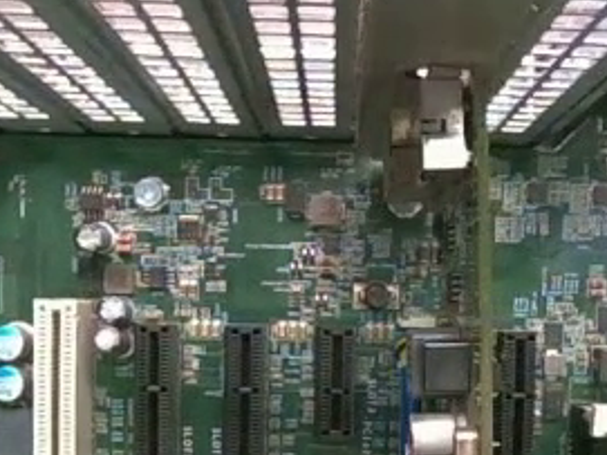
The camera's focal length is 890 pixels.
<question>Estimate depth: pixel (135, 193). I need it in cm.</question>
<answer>The depth is 20.9cm.</answer>
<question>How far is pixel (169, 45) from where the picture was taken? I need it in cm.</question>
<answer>It's roughly 14.1cm from the lens.</answer>
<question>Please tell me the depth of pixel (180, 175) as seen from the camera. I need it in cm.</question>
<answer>Depth: 21.0cm.</answer>
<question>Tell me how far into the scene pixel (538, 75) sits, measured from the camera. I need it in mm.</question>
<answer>Its depth is about 150mm.</answer>
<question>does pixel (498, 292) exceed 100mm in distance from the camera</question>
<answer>Yes.</answer>
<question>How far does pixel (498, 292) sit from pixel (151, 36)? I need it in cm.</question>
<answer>Close to 10.5cm.</answer>
